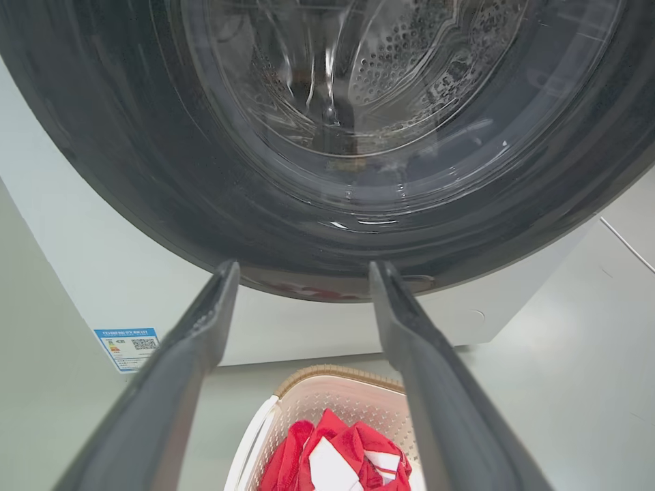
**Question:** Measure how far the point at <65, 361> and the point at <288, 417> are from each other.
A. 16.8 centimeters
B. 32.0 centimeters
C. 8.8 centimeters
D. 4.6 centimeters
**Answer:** B

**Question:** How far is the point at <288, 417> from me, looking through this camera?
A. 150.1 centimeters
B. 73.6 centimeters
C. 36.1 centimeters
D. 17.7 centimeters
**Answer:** C

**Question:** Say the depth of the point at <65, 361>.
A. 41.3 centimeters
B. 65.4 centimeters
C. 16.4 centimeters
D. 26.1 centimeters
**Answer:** A

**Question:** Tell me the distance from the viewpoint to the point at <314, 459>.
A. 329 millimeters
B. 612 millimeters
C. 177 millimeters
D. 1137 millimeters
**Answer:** A

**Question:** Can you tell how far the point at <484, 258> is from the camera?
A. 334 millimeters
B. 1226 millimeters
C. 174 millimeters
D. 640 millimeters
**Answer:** A

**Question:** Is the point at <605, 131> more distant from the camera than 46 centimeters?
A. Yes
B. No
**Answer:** B

